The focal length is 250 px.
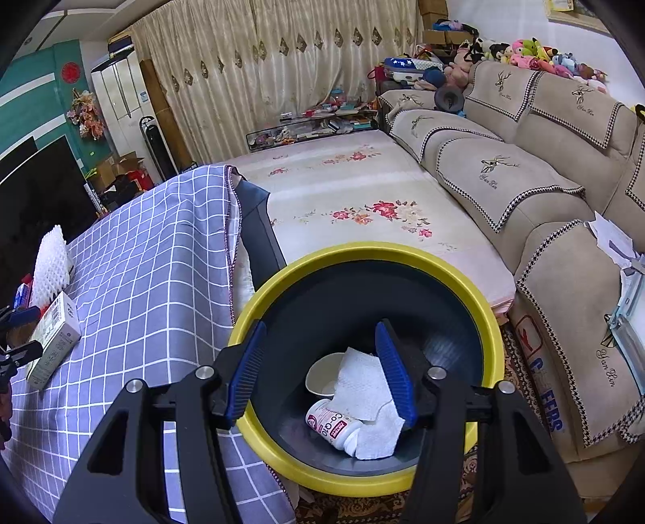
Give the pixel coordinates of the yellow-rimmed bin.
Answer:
(490, 306)

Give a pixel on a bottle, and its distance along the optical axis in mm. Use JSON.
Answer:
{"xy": [333, 423], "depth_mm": 244}

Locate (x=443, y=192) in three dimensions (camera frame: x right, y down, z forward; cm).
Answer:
(63.2, -37.1, 112.3)

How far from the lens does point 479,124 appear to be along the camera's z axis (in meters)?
1.245

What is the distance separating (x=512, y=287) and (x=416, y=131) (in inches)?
42.02

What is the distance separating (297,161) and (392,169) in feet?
2.343

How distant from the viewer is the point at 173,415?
6.1 cm

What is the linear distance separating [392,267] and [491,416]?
20.5 centimetres

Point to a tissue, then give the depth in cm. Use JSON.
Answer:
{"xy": [363, 387], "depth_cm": 28.2}

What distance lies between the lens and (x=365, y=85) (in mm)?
2069

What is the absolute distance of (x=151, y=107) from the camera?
162.2 cm

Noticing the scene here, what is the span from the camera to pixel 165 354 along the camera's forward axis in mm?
149

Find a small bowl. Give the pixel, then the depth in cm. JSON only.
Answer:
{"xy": [320, 379], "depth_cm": 31.1}

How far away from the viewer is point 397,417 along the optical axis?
0.759 ft

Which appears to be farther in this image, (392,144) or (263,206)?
(392,144)

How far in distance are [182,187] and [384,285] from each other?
321mm

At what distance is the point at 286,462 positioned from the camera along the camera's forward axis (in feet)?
0.406

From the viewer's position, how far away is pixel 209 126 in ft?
7.185

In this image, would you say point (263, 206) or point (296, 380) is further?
point (263, 206)

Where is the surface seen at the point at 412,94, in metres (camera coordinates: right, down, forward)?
(0.699, -1.286, 1.461)
